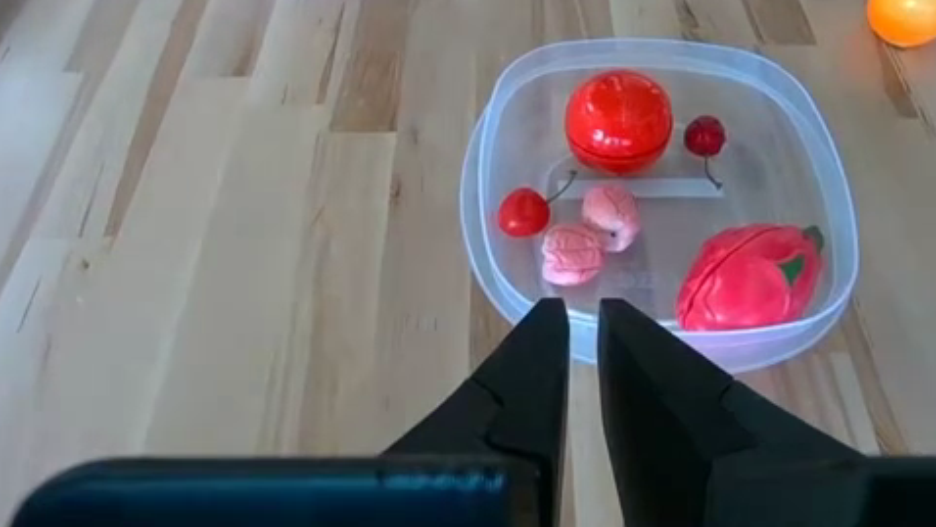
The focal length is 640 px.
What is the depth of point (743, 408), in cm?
6.8
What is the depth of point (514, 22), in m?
0.41
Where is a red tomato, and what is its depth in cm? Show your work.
Pixel: (617, 122)
Opposite edges: (564, 122), (672, 122)
Span in pixels = 672 - 564 = 108 px
Real span ~ 5.3 cm
Distance = focal length * real span / span in pixels = 640 * 5.3 / 108 = 31.4 cm
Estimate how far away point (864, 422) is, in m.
0.28
